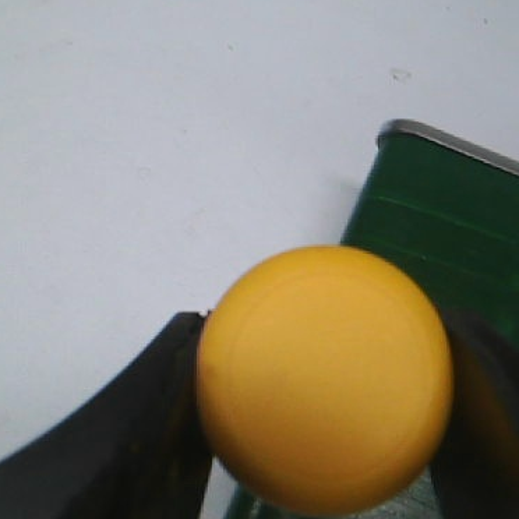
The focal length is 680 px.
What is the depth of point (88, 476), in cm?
6.9
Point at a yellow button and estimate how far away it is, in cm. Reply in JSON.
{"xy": [325, 362], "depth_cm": 10.0}
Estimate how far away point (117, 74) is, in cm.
30.8
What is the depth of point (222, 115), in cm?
30.7
